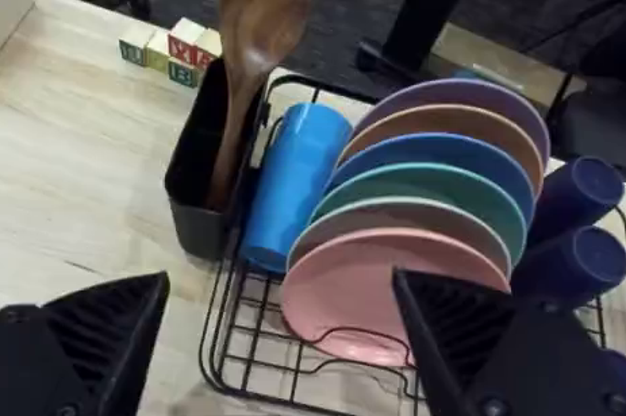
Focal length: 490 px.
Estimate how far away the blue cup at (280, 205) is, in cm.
45.6
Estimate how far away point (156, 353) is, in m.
0.433
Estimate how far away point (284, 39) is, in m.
0.367
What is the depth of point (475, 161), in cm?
36.8
